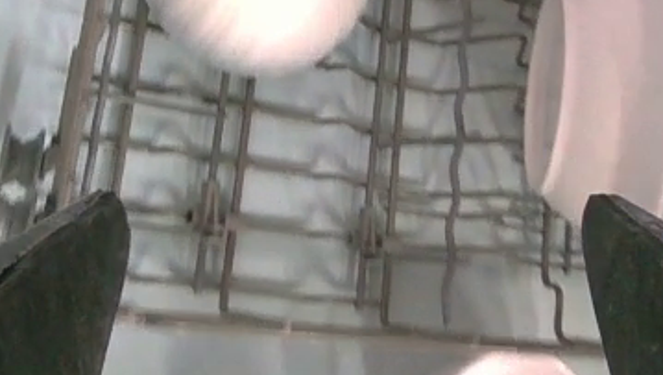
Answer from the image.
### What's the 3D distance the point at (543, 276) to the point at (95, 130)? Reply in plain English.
Estimated: 259 mm.

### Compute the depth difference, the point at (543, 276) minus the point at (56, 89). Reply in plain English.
92 mm.

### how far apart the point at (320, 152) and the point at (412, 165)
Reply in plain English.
The distance is about 54 mm.

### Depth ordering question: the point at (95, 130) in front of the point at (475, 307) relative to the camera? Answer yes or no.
Yes.

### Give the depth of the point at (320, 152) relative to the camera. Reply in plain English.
Roughly 413 mm from the viewpoint.

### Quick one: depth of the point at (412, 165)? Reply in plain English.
Close to 434 mm.

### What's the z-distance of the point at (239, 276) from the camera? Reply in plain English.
Estimated at 392 mm.

